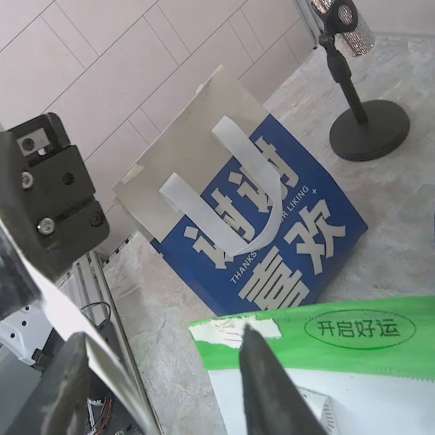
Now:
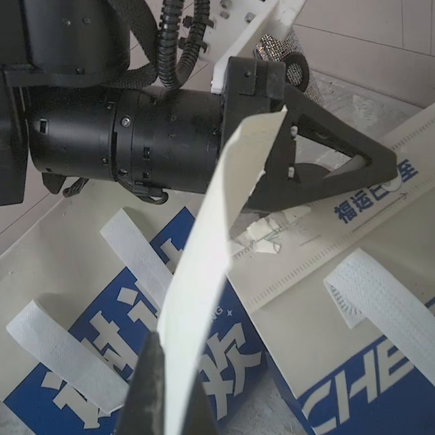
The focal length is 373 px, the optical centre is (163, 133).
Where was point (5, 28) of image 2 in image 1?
moved
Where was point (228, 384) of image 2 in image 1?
[321, 247]
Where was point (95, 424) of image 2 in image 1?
[223, 266]
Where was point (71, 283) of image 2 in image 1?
[194, 168]
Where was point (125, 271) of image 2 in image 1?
[233, 159]
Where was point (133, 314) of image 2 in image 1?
[241, 191]
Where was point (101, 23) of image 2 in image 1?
moved
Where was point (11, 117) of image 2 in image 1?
moved
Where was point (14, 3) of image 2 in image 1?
moved
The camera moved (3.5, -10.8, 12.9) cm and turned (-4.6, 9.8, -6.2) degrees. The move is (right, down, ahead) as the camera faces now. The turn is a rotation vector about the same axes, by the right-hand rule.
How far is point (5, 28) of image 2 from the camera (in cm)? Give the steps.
In image 1: it moved, so can't triangulate
Depth: about 15.5 cm
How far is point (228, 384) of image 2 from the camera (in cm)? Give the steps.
In image 1: (321, 247)
Lens distortion: small, but non-square pixels can throw off triangulation
Depth: about 33.9 cm
